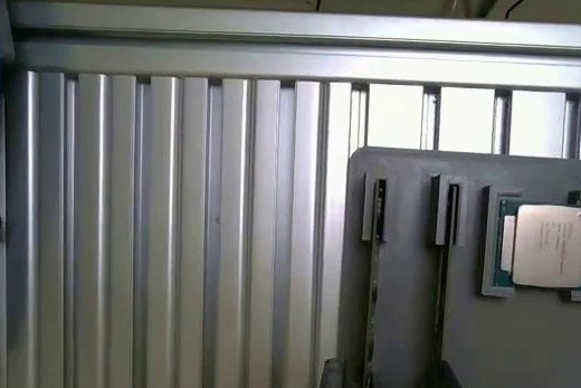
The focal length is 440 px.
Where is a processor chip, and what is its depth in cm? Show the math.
Pixel: (551, 233)
Opposite edges: (549, 287), (554, 206)
Apparent size = √((554 - 549)² + (287 - 206)²) = 81 px
Physical size ≈ 4.2 cm
Depth = focal length · physical size / apparent size = 440 · 4.2 / 81 = 22.8 cm
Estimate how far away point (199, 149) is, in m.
0.245
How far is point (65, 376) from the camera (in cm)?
25.1
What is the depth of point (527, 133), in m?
0.243
